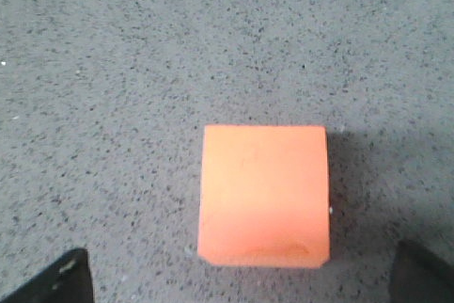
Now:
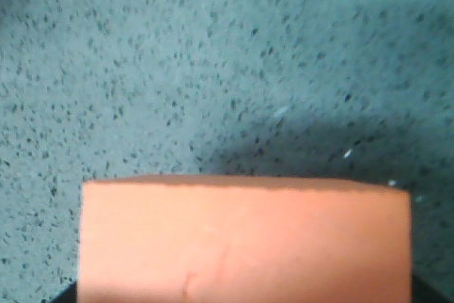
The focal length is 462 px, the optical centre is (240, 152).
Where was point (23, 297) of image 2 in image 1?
out of view
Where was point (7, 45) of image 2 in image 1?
out of view
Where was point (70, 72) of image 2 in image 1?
out of view
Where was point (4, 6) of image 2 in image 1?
out of view
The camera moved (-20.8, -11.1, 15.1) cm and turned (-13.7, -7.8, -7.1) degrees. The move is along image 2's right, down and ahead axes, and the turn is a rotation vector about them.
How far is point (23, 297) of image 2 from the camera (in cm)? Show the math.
Match in image 1: out of view, so can't triangulate
Depth ≈ 18.0 cm
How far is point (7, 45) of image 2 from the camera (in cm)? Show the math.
Match in image 1: out of view, so can't triangulate
Depth ≈ 19.2 cm
